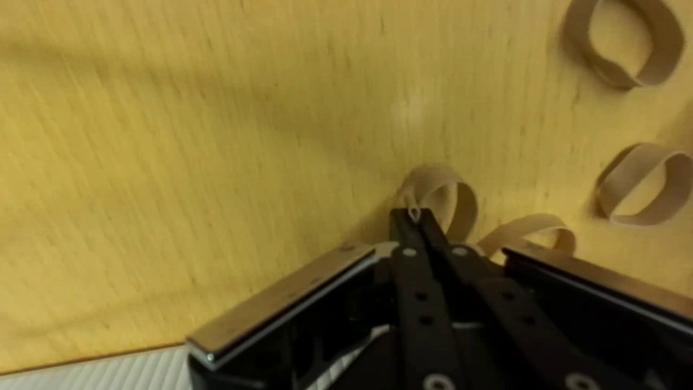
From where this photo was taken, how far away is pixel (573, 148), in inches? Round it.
~7 inches.

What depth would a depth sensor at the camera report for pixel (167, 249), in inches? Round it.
~7 inches.

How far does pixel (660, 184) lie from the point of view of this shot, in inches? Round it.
~8 inches.

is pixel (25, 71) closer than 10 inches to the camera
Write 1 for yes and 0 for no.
1

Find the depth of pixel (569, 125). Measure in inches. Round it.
~7 inches.

